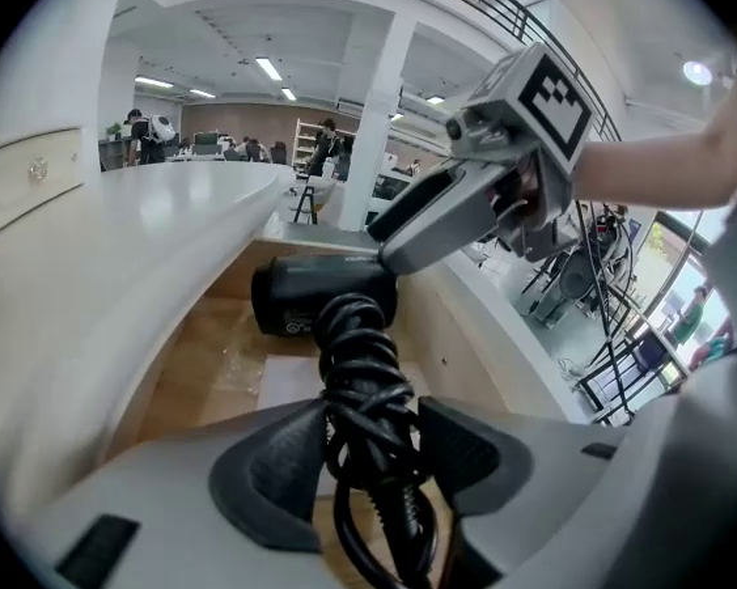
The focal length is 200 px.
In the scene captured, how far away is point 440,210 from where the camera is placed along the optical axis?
0.104 m

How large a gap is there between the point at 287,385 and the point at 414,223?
155 millimetres

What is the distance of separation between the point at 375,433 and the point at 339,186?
2.475 m

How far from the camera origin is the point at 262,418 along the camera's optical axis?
0.073 meters

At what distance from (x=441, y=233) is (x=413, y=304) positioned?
12.4 centimetres

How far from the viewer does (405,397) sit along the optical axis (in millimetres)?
99

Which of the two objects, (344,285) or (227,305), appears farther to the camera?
(227,305)

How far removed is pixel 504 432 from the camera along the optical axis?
0.193 feet

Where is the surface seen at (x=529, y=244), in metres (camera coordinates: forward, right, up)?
(0.130, 0.130, 0.041)

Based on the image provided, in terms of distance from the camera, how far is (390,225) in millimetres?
185

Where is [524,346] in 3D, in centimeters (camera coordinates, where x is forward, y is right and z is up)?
(10.6, 10.1, -3.4)

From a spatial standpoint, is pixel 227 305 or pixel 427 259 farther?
pixel 227 305

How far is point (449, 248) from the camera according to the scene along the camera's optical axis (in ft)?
0.370

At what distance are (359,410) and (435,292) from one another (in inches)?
5.19

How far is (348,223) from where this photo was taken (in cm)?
217.3

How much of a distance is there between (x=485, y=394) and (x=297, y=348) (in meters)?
0.161

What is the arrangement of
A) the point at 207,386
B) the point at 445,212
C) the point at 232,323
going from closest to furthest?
the point at 445,212, the point at 207,386, the point at 232,323

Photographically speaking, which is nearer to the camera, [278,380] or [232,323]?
[278,380]

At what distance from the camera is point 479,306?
0.138 m

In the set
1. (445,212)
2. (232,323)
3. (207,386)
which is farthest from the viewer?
(232,323)

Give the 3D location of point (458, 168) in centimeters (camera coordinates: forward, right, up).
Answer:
(11.9, 6.4, 9.0)

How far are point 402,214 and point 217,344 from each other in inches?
8.59

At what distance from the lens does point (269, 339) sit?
0.585ft
